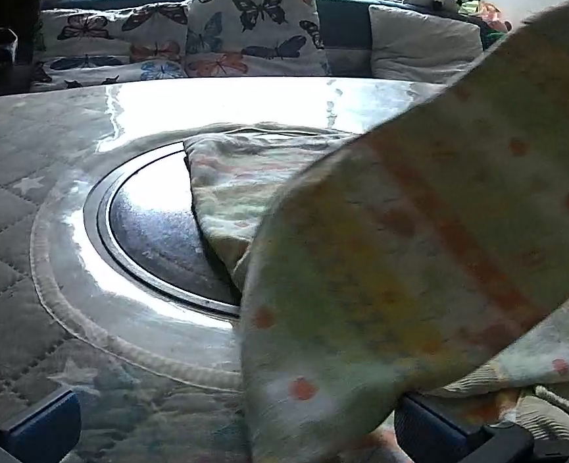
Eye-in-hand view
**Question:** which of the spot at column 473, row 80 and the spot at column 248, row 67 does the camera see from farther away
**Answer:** The spot at column 248, row 67

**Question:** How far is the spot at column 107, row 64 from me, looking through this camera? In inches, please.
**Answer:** About 65.0 in

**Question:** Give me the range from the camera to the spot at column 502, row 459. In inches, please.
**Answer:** About 3.1 in

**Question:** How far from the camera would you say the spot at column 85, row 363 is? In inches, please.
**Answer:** About 7.4 in

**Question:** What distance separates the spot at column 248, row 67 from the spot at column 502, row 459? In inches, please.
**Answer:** About 75.3 in

